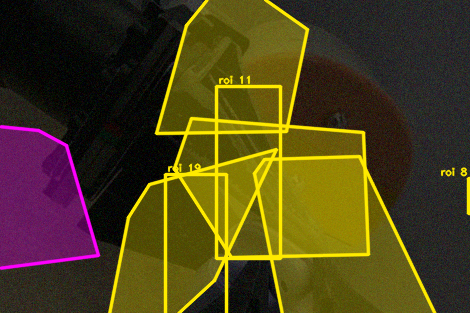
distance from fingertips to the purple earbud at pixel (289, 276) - 0.005 meters.
